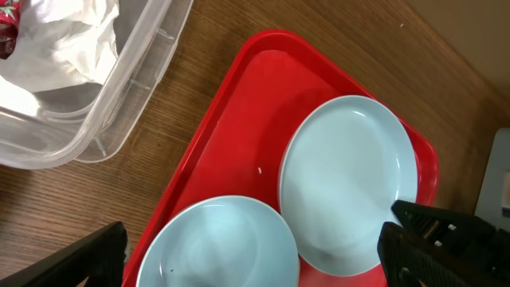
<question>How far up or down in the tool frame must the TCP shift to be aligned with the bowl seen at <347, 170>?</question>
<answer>8.1 centimeters down</answer>
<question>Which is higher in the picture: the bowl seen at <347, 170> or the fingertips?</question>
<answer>The bowl seen at <347, 170></answer>
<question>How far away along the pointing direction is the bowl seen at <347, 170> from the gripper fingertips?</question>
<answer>17.7 centimeters</answer>
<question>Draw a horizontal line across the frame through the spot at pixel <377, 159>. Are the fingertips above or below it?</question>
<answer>Below</answer>
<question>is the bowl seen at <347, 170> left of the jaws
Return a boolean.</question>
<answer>False</answer>
